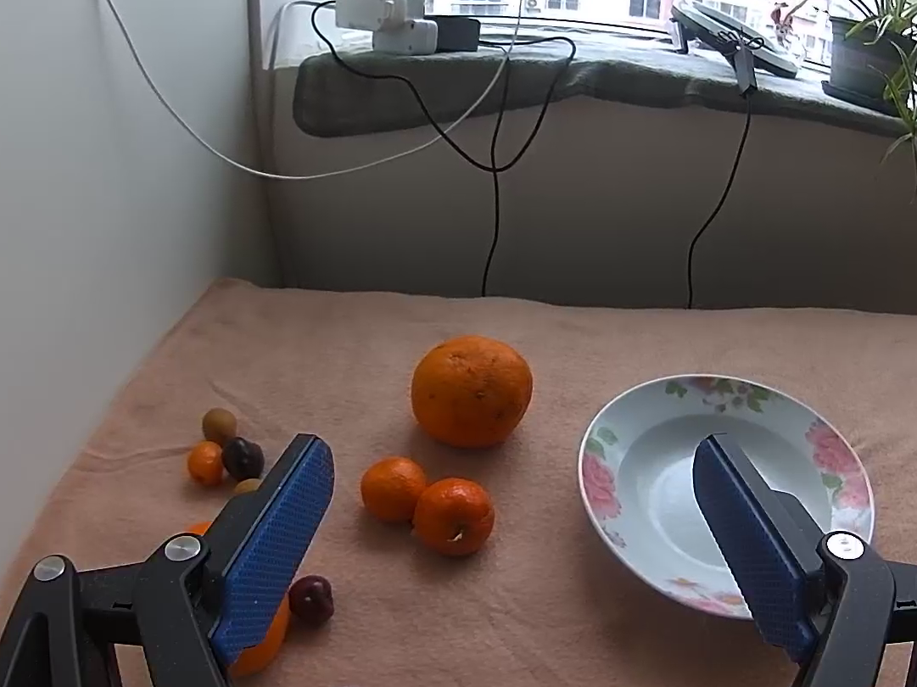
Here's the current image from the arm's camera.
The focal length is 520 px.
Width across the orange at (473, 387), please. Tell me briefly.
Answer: 2.8 inches, roughly.
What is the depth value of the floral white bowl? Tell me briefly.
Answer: 12.0 inches.
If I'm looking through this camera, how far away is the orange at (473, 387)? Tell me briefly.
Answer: Close to 11.5 inches.
